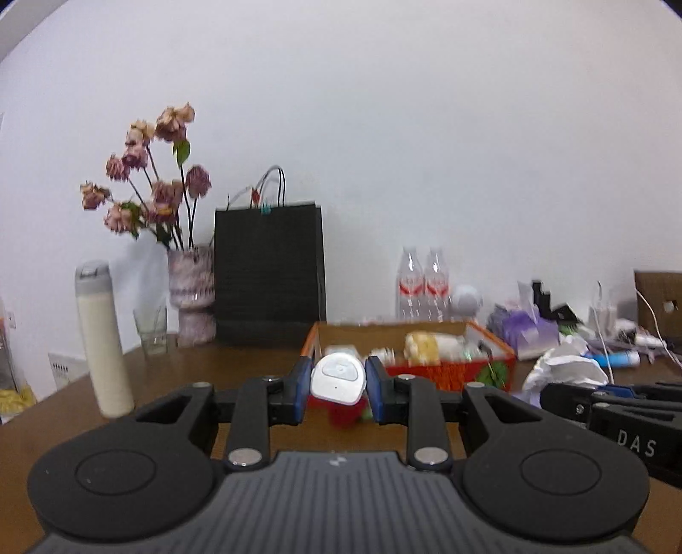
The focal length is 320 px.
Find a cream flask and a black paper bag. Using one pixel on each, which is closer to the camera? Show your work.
Cream flask: at (102, 341), depth ≈ 35.2 cm
Black paper bag: at (269, 273), depth ≈ 69.5 cm
Compare the depths: 35.2 < 69.5
Closer: cream flask
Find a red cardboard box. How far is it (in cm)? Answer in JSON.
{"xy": [452, 373], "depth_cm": 42.3}
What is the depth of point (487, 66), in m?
0.682
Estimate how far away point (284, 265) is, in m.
0.689
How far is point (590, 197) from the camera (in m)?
0.710
